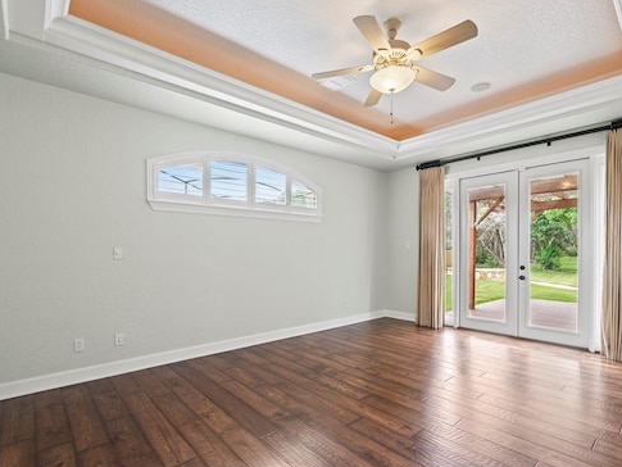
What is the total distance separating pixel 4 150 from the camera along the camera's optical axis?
294 centimetres

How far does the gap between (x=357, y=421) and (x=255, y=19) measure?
10.7 ft

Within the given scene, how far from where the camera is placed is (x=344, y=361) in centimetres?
374

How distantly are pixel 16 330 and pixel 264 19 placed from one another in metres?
3.44

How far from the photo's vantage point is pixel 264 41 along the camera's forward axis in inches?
118

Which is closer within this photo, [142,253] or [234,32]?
[234,32]

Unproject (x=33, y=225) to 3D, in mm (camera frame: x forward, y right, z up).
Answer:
(3038, -2535, 69)

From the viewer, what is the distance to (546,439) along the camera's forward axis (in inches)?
84.5

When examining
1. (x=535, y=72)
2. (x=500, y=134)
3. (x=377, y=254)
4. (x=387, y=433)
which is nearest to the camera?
(x=387, y=433)

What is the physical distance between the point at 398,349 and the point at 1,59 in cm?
488

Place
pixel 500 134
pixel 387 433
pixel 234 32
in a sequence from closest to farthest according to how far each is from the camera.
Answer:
pixel 387 433 < pixel 234 32 < pixel 500 134

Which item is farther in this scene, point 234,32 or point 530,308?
point 530,308

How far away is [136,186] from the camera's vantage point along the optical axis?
3.61 m

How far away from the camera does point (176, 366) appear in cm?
361

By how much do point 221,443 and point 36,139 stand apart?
3121 mm

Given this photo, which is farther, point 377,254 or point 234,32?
point 377,254

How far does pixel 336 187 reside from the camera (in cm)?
559

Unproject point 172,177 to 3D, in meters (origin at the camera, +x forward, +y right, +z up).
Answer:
(3.88, -1.62, 0.65)

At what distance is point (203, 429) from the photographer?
91.7 inches

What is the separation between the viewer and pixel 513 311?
4790mm

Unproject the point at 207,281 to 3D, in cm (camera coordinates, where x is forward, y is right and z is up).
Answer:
(406, -129, -61)

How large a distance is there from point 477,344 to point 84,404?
4.52m

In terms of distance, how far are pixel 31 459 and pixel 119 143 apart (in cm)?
282
